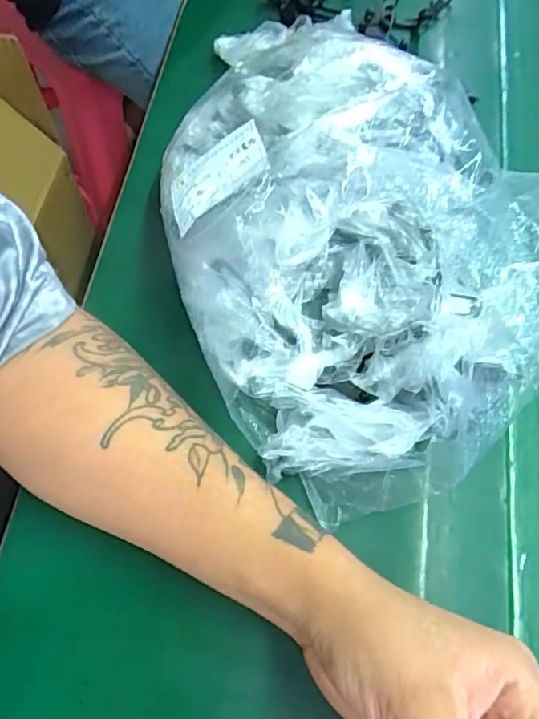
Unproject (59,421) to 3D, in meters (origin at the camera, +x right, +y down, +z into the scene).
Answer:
(-0.112, 0.033, 0.295)

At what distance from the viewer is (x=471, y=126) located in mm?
325

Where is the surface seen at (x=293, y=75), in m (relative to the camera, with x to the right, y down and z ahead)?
(0.015, -0.178, 0.347)

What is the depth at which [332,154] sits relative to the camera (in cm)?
32.9

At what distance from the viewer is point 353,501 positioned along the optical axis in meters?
0.33

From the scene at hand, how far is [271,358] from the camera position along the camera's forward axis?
1.143 ft

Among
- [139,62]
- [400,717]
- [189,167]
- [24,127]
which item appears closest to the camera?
[400,717]

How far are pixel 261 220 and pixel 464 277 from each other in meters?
0.13

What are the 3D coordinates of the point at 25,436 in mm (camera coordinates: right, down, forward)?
(-135, 43, 307)

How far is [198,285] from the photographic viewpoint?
0.35 meters

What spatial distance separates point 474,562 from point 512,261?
0.18 m

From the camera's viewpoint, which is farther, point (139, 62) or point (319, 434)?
point (139, 62)

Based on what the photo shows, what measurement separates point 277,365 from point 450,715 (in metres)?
0.20

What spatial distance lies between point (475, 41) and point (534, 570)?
439 millimetres

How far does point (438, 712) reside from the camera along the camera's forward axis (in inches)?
8.36

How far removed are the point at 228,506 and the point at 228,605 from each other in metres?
0.08

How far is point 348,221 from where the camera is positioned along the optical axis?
1.197ft

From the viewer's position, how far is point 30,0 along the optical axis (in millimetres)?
781

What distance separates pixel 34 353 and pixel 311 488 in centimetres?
17.8

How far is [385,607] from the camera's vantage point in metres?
0.25

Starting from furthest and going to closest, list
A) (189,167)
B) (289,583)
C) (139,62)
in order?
(139,62), (189,167), (289,583)

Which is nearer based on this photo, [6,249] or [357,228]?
[6,249]
